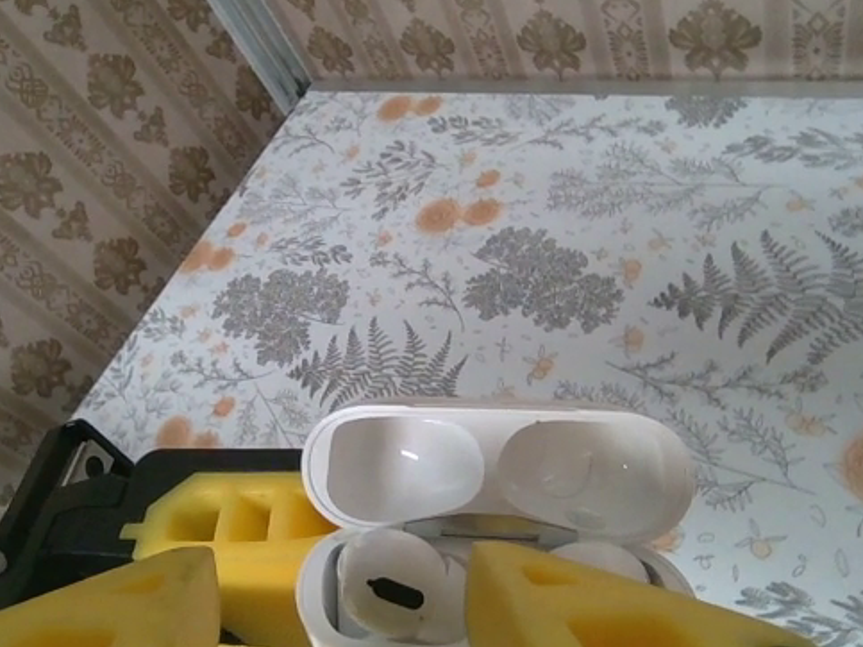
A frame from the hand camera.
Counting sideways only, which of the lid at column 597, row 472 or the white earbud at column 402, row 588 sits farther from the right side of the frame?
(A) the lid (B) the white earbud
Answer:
(B) the white earbud
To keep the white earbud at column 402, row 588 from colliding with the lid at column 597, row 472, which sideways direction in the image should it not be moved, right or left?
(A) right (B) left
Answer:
(A) right
